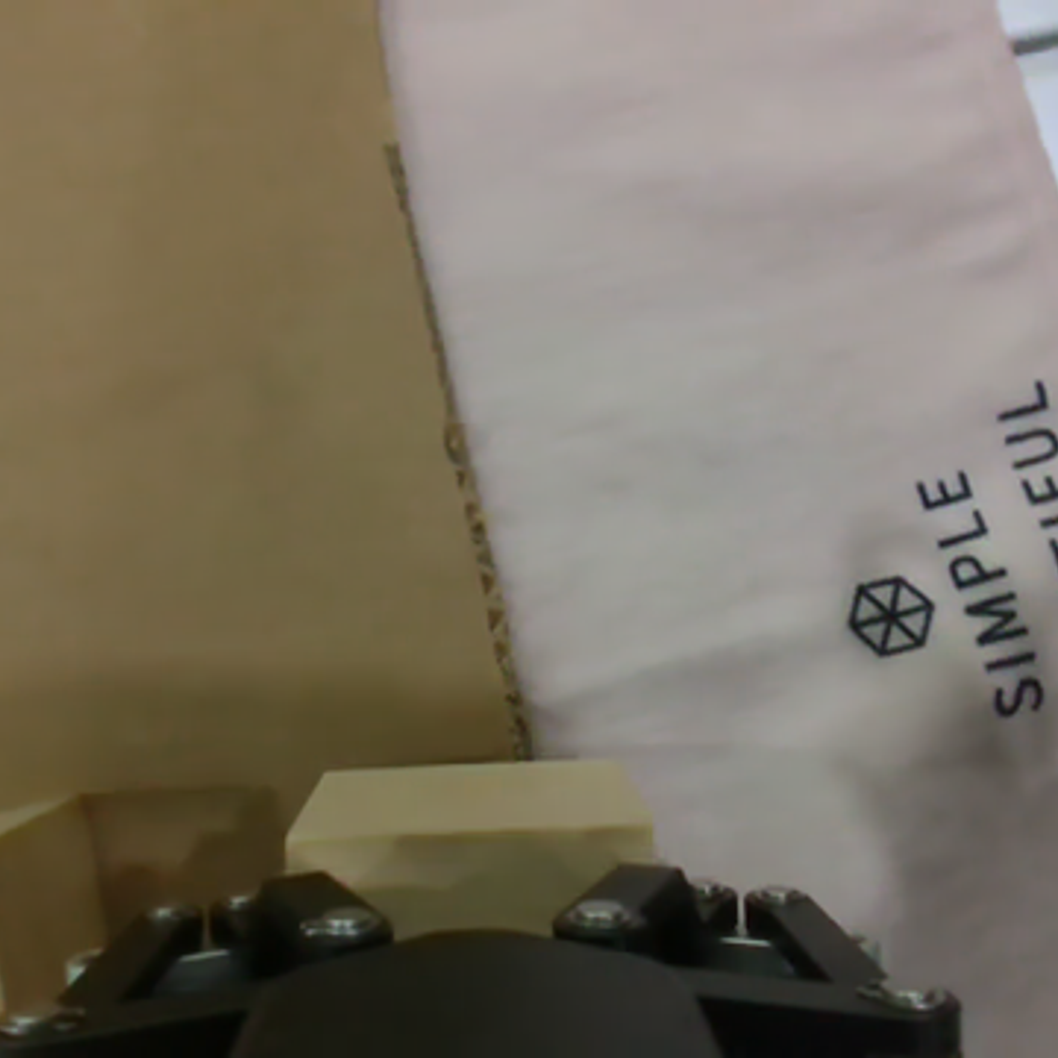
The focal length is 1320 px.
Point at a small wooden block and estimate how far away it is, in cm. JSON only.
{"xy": [471, 847], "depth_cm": 16.4}
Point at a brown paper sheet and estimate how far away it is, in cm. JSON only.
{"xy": [7, 539], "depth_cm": 29.2}
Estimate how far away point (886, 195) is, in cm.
29.8
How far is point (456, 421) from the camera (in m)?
0.296
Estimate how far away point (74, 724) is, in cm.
29.0
